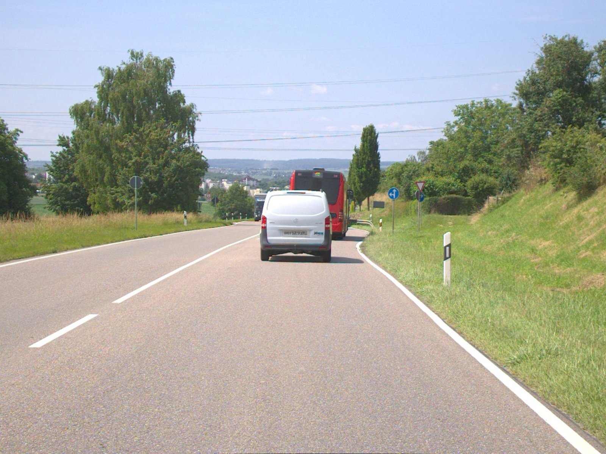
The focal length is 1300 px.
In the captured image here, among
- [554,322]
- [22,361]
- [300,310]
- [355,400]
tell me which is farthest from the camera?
[300,310]

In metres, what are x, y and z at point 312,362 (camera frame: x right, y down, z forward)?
(0.09, 1.27, 12.26)

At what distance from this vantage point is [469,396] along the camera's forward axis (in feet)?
33.6

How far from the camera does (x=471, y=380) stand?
1115cm

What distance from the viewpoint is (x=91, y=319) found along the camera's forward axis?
16.1 metres

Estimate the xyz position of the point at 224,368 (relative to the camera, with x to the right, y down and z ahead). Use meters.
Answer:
(-0.71, 1.27, 11.74)

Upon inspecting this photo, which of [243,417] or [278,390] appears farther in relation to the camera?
[278,390]

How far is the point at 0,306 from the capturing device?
1770 centimetres

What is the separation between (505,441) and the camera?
329 inches

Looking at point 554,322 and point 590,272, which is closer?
point 554,322

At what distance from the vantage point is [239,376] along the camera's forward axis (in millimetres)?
11152

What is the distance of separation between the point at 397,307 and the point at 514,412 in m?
9.74

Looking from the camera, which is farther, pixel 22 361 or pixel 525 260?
pixel 525 260

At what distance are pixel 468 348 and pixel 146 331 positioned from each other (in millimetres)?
3697

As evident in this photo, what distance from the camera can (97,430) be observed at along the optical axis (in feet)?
28.0

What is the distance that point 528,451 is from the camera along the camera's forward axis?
7.90m

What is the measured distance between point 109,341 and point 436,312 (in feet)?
19.4

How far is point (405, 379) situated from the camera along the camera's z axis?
11191 mm

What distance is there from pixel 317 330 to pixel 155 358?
11.2 ft

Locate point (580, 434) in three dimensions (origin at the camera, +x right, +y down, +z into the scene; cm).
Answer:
(183, 137, 857)

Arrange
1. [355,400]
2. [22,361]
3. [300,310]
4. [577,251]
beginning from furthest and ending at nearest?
[577,251] > [300,310] > [22,361] > [355,400]

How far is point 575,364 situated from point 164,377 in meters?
3.48

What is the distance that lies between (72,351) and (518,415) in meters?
5.22
